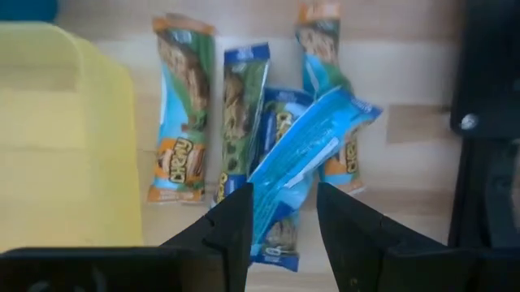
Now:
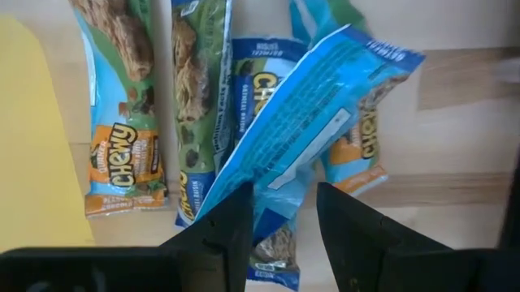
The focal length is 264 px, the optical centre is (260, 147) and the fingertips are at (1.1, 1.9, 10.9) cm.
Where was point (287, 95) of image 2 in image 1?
[300, 127]
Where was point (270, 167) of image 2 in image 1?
[288, 171]
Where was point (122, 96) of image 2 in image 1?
[184, 120]
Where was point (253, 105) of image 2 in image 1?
[275, 132]
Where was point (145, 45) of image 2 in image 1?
[205, 87]
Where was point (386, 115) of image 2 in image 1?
[364, 145]
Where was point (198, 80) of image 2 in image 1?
[242, 113]
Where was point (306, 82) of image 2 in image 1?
[313, 120]
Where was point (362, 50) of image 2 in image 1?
[347, 103]
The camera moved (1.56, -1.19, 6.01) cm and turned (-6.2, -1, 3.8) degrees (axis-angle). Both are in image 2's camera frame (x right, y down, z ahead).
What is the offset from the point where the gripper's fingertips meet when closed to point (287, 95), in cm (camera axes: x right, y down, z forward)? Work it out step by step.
Same point in image 1: (300, 127)
Lens distortion: small
Corrected for the turn = (300, 127) rotated by (6.2, 1, -3.8) degrees = (303, 95)
Disparity in x = 303 − 287 = 16 px
Pixels from centre = 303 − 260 = 43 px
Depth = (focal length × move right − pixels from centre × move ahead) / disparity = (264 × 1.56 − 43 × 6.01) / 16 = (411.84 − 258.43) / 16 = 153.41 / 16 = 9.6 cm
Right of the camera = (x − centre x) × depth / focal length = (287 − 260) × 9.6 / 264 = 1.0 cm
Down from the camera = (y − centre y) × depth / focal length = (95 − 147) × 9.6 / 264 = -1.9 cm
Offset = (right, down, depth) − fingertips = (1.0, -1.9, 9.6) − (1.1, 1.9, 10.9) = (-0.1, -3.8, -1.3) cm
Between the fingers? no
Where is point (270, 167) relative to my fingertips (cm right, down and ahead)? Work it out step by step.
Same point in image 1: (288, 171)
Lens distortion: small
Corrected for the turn = (288, 171) rotated by (6.2, 1, -3.8) degrees = (293, 140)
Disparity in y = 140 − 167 = -27 px
Pixels from centre = 140 − 147 = -7 px
Depth = (focal length × move down − pixels from centre × move ahead) / disparity = (264 × (-1.19) − (-7) × 6.01) / (-27) = (-314.16 − (-42.07)) / (-27) = -272.09 / (-27) = 10.1 cm
Right of the camera = (x − centre x) × depth / focal length = (270 − 260) × 10.1 / 264 = 0.4 cm
Down from the camera = (y − centre y) × depth / focal length = (167 − 147) × 10.1 / 264 = 0.8 cm
Offset = (right, down, depth) − fingertips = (0.4, 0.8, 10.1) − (1.1, 1.9, 10.9) = (-0.7, -1.1, -0.8) cm
Between the fingers? maybe
